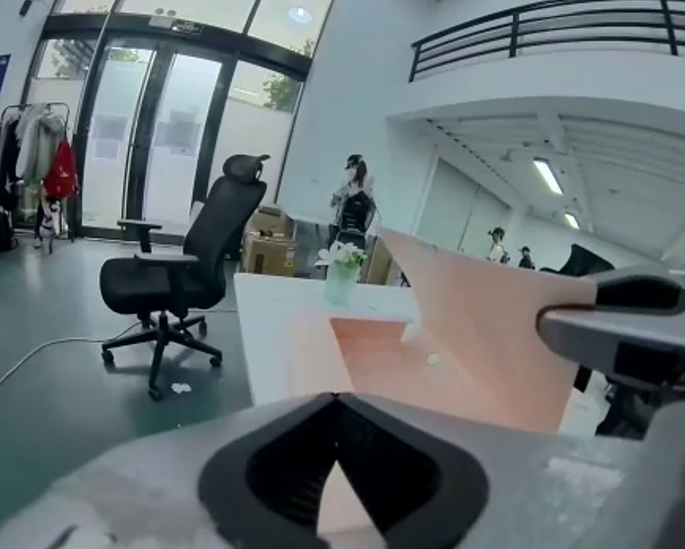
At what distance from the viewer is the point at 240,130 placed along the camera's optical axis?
7.961 feet

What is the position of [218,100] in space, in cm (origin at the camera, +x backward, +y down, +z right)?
(-216.3, -202.6, -140.4)

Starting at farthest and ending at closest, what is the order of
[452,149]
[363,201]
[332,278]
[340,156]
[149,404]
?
1. [452,149]
2. [340,156]
3. [363,201]
4. [149,404]
5. [332,278]

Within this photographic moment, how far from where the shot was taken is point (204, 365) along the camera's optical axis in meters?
1.122

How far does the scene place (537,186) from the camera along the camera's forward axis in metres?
3.753

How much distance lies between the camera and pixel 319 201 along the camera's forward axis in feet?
9.711

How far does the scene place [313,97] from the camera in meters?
2.437

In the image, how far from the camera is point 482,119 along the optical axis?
95.48 inches

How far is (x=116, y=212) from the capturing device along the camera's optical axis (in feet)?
6.640

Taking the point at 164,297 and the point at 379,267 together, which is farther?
the point at 379,267

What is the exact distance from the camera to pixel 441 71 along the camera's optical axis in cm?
230.9

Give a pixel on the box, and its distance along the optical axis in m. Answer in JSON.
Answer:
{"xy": [378, 344], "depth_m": 0.428}

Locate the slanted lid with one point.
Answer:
(480, 354)

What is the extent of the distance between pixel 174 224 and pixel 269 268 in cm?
146.6

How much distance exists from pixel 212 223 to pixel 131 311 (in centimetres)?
57.8

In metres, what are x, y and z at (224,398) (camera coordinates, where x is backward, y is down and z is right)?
(-0.983, 0.597, -0.555)

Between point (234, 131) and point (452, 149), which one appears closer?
point (234, 131)

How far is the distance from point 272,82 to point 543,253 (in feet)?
18.784

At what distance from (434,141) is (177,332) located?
13.413 feet
